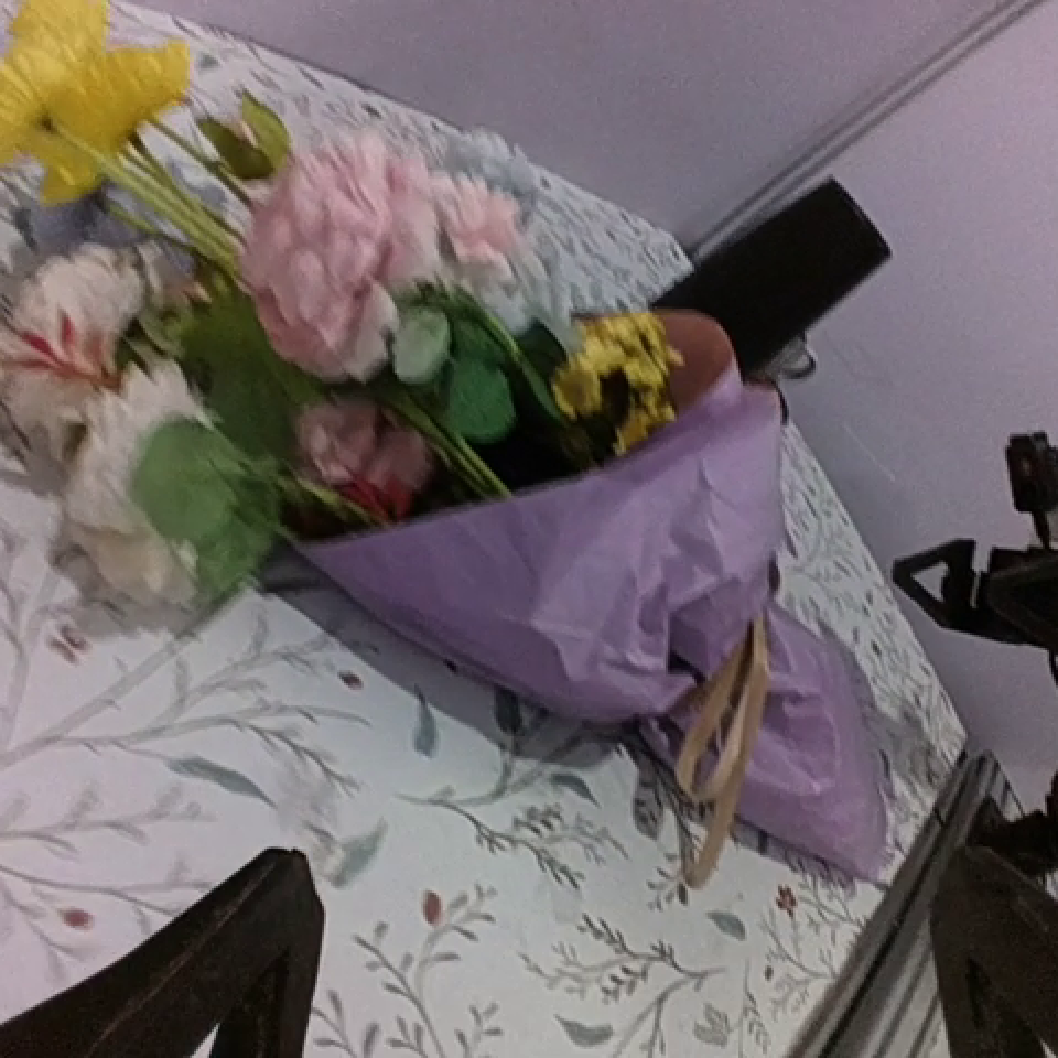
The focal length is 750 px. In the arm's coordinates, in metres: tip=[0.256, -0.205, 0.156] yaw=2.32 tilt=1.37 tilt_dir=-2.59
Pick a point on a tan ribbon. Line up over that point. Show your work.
Tan ribbon: pixel (730, 695)
Where the gripper would land: (249, 987)
Gap right in the image ≈ 0.150 m
Gap up in the image ≈ 0.153 m
Image right, in the arm's axes = (cos(yaw), sin(yaw)) = (cos(2.32), sin(2.32)) = (-0.681, 0.732)
Image up, in the arm's axes = (-sin(yaw), cos(yaw)) = (-0.732, -0.681)
Move = gap right × image right + gap up × image up = 0.150 × (-0.681, 0.732) + 0.153 × (-0.732, -0.681) = (-0.214, 0.006) m
Target = tip + move = (0.256, -0.205) + (-0.214, 0.006) = (0.042, -0.199) m
Length of the move = √((-0.214)² + 0.006²) = 0.214 m
Lined up already (within 0.02 m)? 0.214 ≥ 0.02, so no
